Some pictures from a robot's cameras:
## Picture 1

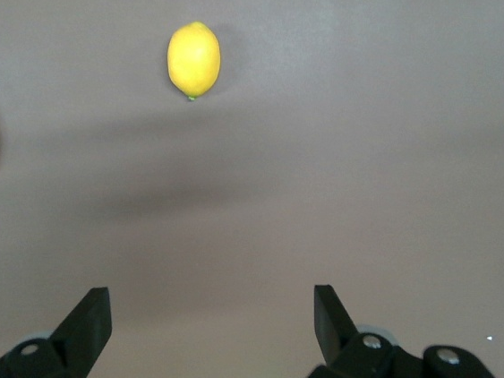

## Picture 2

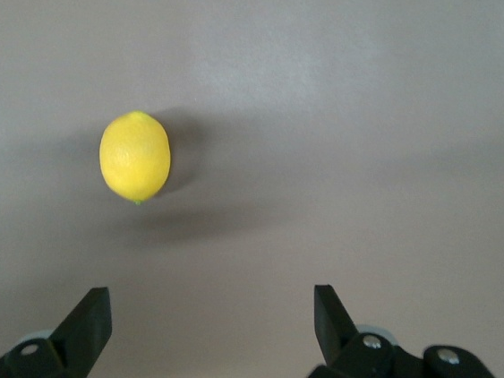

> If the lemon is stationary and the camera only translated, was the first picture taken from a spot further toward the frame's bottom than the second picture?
yes
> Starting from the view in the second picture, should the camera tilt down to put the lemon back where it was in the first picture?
yes
